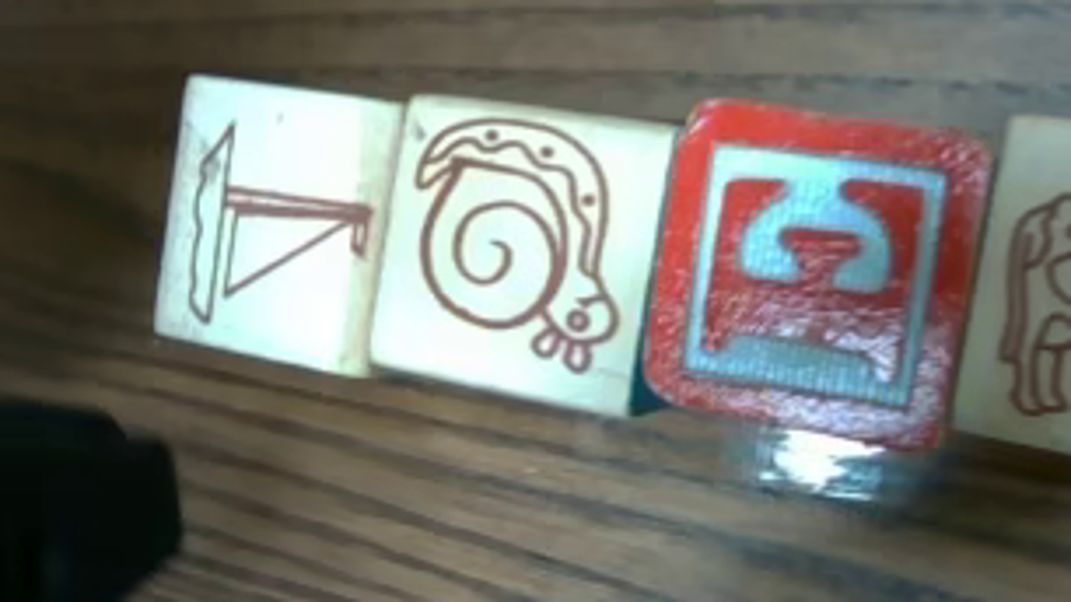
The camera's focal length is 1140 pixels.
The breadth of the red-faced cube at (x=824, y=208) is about 2.9 centimetres.
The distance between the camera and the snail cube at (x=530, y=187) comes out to 11.6 centimetres.
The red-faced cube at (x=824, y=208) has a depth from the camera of 10.8 centimetres.
